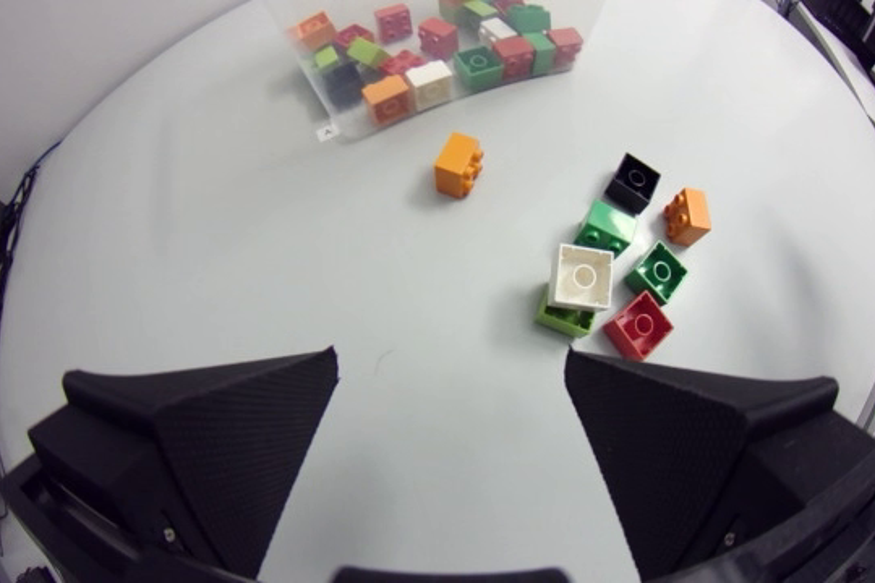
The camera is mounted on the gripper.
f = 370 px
How big is the orange duplo brick at pixel (x=456, y=169) along its longest side? Use millimeters. Answer in a sentence. Answer: In the real world, the longest dimension of the orange duplo brick at pixel (x=456, y=169) is about 43 mm.
Where along the depth axis is the orange duplo brick at pixel (x=456, y=169), counting from the camera? Use millimeters. Answer in a sentence. Answer: The picture puts the orange duplo brick at pixel (x=456, y=169) at a depth of 226 mm.
How wide is the orange duplo brick at pixel (x=456, y=169) where the fingers would close on it? Use millimeters. Answer in a sentence. Answer: From the image, the width of the orange duplo brick at pixel (x=456, y=169) is estimated at 27 mm.
